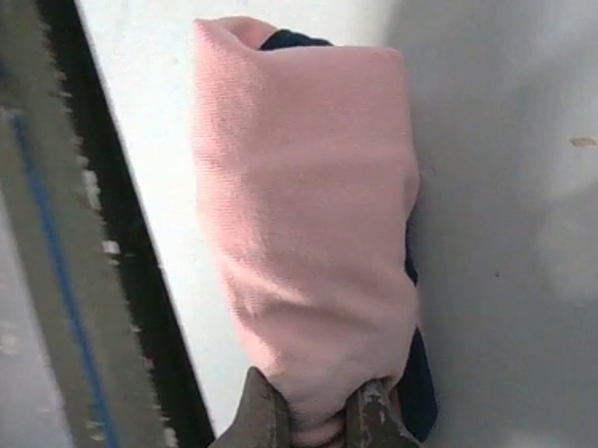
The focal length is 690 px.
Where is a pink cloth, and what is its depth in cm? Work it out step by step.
Pixel: (302, 126)
Endpoints: (230, 308), (417, 308)
Size in the image = 417 - 230 = 187 px
Actual size: about 3.3 cm
Distance = focal length * actual size / size in the image = 690 * 3.3 / 187 = 12.2 cm
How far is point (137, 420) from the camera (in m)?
0.277
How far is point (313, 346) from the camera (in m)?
0.118
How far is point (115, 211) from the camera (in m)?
0.262
